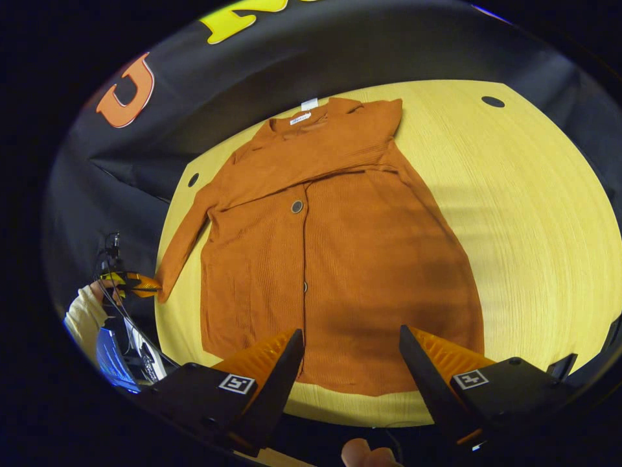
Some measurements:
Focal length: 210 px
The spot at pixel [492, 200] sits 191mm from the camera.
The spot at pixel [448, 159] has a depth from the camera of 241mm.
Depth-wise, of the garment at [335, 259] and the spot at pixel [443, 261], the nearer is the spot at pixel [443, 261].
